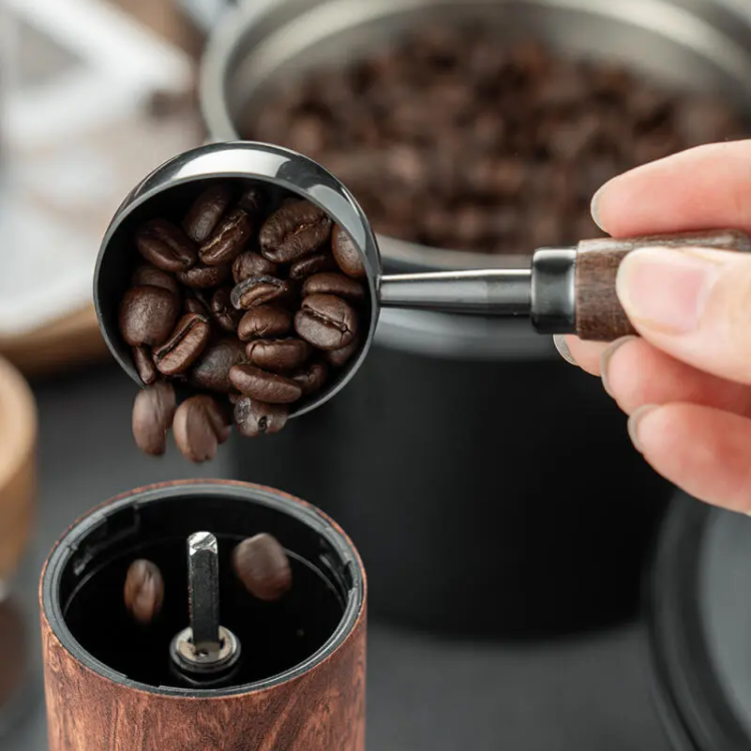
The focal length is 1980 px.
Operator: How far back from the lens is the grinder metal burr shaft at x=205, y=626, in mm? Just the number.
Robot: 310
